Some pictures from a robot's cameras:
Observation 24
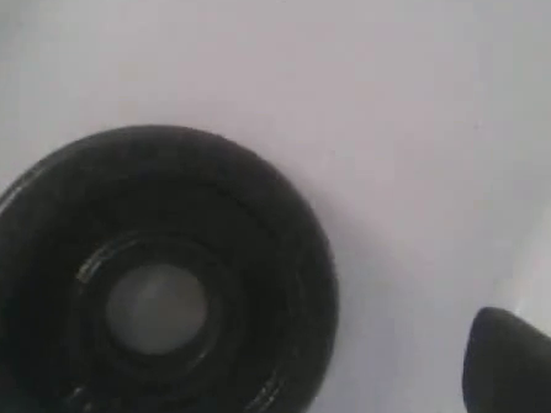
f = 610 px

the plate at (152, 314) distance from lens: 5.8 in
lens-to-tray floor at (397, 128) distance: 6.6 in
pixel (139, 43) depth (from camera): 6.0 in
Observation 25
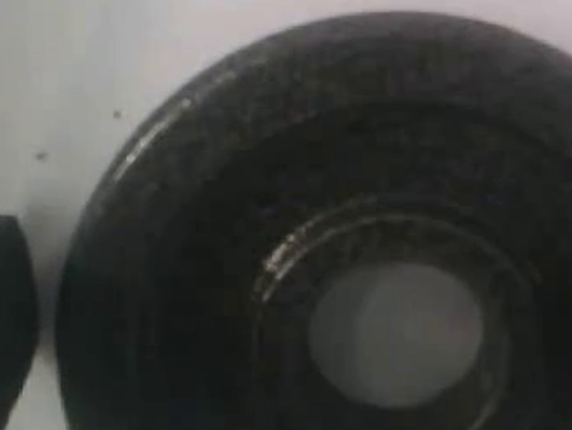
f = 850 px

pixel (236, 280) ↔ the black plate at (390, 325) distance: 0.9 in
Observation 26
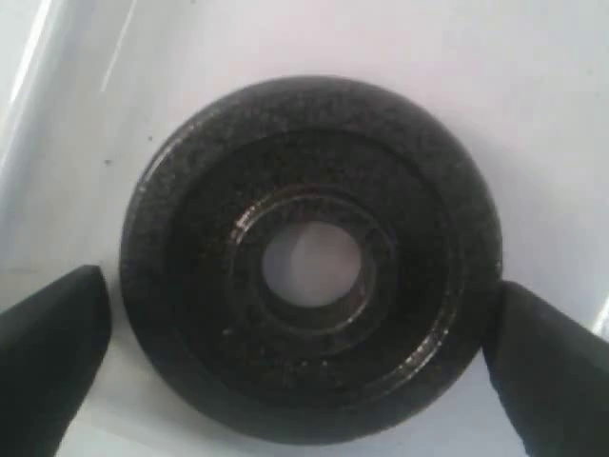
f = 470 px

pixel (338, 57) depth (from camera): 4.0 in
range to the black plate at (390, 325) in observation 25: 4.4 in
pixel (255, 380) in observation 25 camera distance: 4.2 in
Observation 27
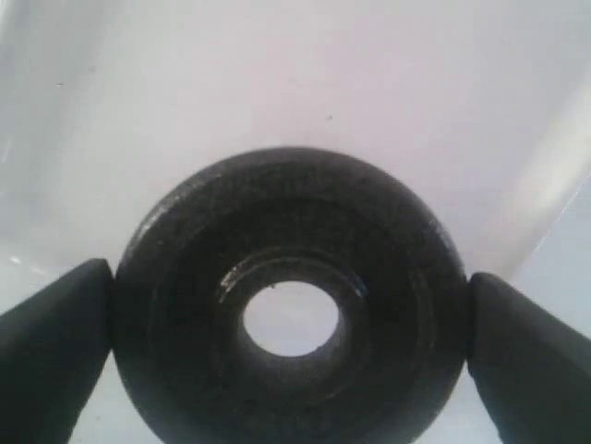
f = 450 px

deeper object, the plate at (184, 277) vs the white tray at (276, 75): The white tray
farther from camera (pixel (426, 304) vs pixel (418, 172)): Pixel (418, 172)
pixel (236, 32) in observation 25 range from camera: 4.2 in
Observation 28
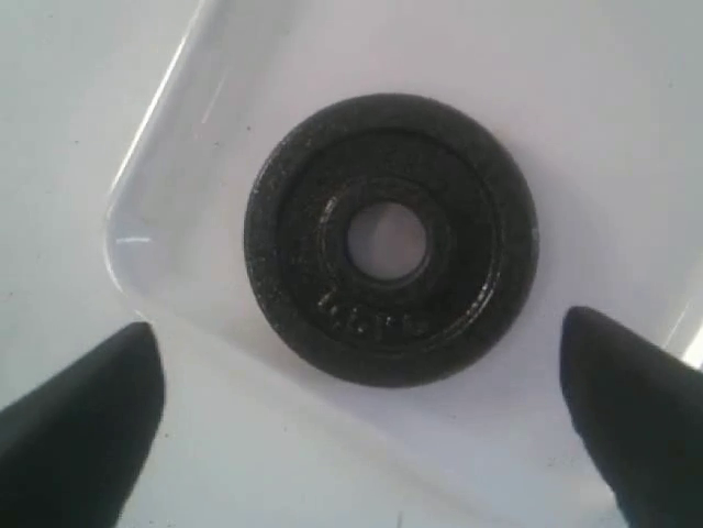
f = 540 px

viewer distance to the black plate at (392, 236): 6.9 in
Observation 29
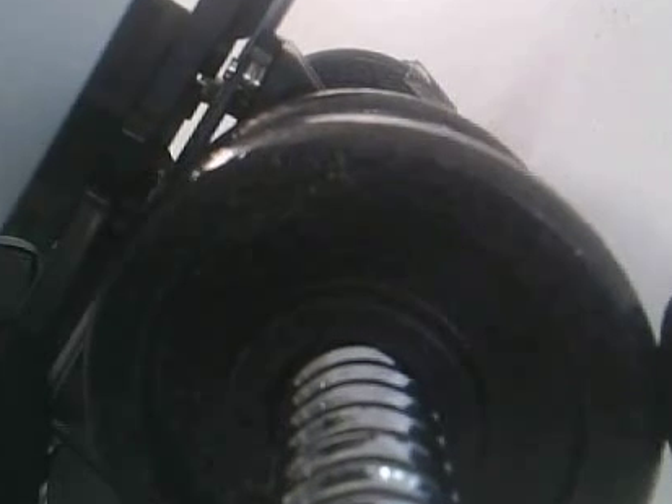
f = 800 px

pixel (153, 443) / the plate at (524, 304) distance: 1.9 in
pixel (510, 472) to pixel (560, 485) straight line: 0.3 in
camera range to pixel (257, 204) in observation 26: 3.9 in
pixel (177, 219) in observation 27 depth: 3.8 in
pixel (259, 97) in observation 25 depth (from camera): 3.8 in
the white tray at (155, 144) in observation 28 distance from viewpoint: 7.3 in
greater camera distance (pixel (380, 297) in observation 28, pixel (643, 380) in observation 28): Pixel (380, 297) in observation 28
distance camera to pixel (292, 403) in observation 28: 7.0 in
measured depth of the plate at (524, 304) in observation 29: 3.8 in
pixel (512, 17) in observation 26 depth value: 4.0 in
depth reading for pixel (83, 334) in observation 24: 5.5 in
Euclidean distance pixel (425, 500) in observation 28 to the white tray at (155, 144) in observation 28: 5.8 in
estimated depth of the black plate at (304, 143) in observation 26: 3.7 in
